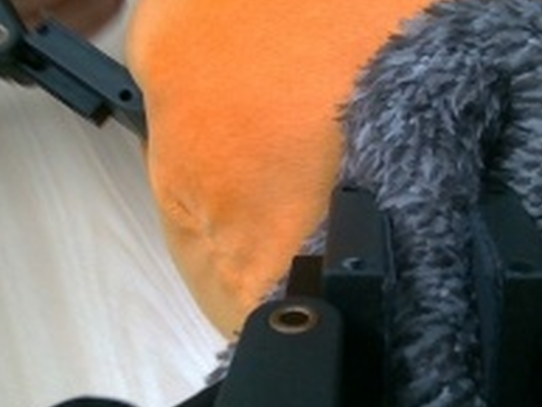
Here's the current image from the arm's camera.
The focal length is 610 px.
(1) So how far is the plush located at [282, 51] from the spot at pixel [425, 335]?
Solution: 7.4 centimeters
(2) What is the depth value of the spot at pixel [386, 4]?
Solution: 11.2 centimeters
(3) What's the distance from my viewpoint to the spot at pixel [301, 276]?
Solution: 8.5 centimeters
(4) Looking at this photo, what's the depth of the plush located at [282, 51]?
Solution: 13.0 centimeters
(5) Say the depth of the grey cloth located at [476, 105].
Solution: 9.0 centimeters
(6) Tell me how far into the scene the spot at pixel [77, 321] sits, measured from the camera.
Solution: 25.8 centimeters
